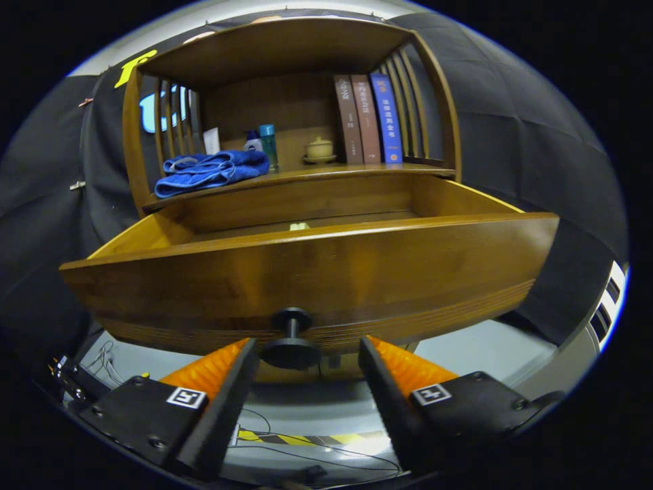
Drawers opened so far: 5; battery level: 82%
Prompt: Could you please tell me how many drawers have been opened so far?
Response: So far, 5 drawers have been opened.

Prompt: Taking depth into account, what's the distance between the wide brown wooden drawer located at (x=310, y=272) and the small lidded cup located at (x=320, y=148)?
Response: About 0.462 m, straight-line.

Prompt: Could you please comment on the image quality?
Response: The picture is reasonably clear, with strong fisheye distortion and dark corners.

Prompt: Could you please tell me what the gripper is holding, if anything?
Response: Nothing; it's empty

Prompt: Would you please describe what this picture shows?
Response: A wide-angle view shows an open gripper with orange pads in front of a wooden cabinet with an open drawer and a shelf holding books, a blue cloth and a few small items.

